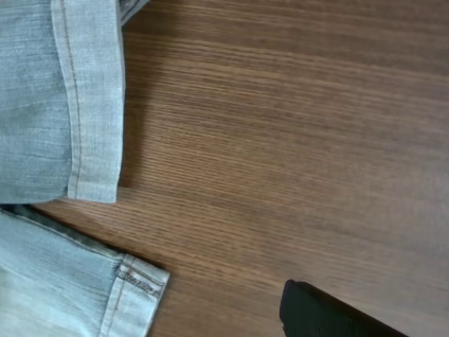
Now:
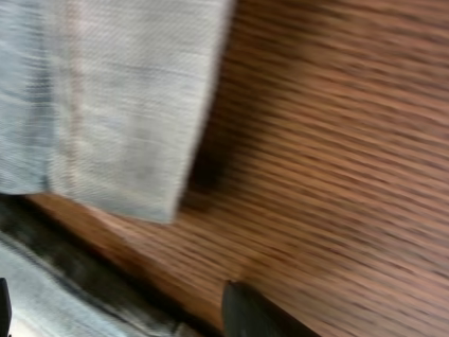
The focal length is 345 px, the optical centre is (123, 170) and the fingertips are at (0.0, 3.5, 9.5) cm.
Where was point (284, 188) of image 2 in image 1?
[162, 181]
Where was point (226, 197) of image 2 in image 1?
[142, 192]
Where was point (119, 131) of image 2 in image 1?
[95, 164]
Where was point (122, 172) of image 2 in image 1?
[96, 178]
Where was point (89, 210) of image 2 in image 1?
[81, 209]
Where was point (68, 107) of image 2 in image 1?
[77, 159]
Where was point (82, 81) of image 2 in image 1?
[85, 152]
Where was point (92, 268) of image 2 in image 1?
[85, 238]
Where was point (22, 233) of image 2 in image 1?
[51, 225]
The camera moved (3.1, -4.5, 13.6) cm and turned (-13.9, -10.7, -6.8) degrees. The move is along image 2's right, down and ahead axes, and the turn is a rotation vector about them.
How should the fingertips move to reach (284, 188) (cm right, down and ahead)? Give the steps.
Match in image 1: (162, 181)
Lens distortion: small
With the camera's turn undone = (162, 181) rotated by (13.9, 10.7, 6.8) degrees = (235, 104)
Disparity in y = 104 − 188 = -84 px
Pixels from centre = 104 − 170 = -66 px
Depth = (focal length × move down − pixels from centre × move ahead) ÷ disparity = (345 × (-4.5) − (-66) × 13.6) ÷ (-84) = (-1552.5 − (-897.6)) ÷ (-84) = -654.9 ÷ (-84) = 7.8 cm
Right of the camera = (x − centre x) × depth ÷ focal length = (284 − 123) × 7.8 ÷ 345 = 3.6 cm
Down from the camera = (y − centre y) × depth ÷ focal length = (188 − 170) × 7.8 ÷ 345 = 0.4 cm
From the fingertips = (right, down, depth) − fingertips = (3.6, 0.4, 7.8) − (0.0, 3.5, 9.5) = (3.6, -3.1, -1.7) cm
Between the fingers? no
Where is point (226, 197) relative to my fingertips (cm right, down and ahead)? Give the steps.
Match in image 1: (142, 192)
Lens distortion: small
With the camera's turn undone = (142, 192) rotated by (13.9, 10.7, 6.8) degrees = (211, 113)
Disparity in y = 113 − 197 = -84 px
Pixels from centre = 113 − 170 = -57 px
Depth = (focal length × move down − pixels from centre × move ahead) ÷ disparity = (345 × (-4.5) − (-57) × 13.6) ÷ (-84) = (-1552.5 − (-775.2)) ÷ (-84) = -777.3 ÷ (-84) = 9.3 cm
Right of the camera = (x − centre x) × depth ÷ focal length = (226 − 123) × 9.3 ÷ 345 = 2.8 cm
Down from the camera = (y − centre y) × depth ÷ focal length = (197 − 170) × 9.3 ÷ 345 = 0.7 cm
From the fingertips = (right, down, depth) − fingertips = (2.8, 0.7, 9.3) − (0.0, 3.5, 9.5) = (2.8, -2.8, -0.2) cm
Between the fingers? no
